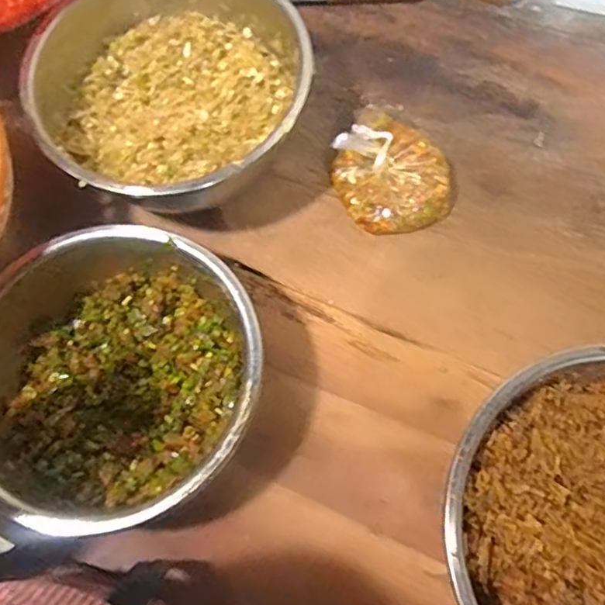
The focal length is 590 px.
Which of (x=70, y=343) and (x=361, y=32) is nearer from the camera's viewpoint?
(x=70, y=343)

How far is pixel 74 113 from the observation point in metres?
0.617

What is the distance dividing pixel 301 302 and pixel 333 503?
0.194 metres

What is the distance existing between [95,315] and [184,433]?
15.1cm

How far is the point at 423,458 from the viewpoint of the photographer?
22.16 inches

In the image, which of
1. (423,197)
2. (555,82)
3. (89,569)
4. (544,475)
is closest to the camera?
(544,475)

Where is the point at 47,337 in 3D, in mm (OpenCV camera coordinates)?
(-241, 33, 570)

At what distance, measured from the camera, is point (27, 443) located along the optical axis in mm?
521

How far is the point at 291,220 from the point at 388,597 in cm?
36.9

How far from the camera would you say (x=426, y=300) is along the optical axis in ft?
1.999

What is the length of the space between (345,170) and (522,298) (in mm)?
227

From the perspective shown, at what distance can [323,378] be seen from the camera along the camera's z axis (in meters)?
0.586

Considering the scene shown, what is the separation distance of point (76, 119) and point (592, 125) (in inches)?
23.04

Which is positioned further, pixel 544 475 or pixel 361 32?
pixel 361 32

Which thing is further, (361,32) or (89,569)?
(361,32)

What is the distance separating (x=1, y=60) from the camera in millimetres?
613

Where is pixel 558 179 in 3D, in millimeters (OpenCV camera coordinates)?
(289, -139, 658)

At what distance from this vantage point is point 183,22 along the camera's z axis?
645mm

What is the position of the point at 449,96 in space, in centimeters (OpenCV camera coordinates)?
(18.0, -25.2, 70.8)

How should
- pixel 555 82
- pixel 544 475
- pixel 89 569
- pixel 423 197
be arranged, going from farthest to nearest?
pixel 555 82 → pixel 423 197 → pixel 89 569 → pixel 544 475

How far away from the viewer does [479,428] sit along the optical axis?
1.478 feet

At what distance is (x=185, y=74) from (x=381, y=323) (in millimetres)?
338

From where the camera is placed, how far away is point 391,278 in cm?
61.7
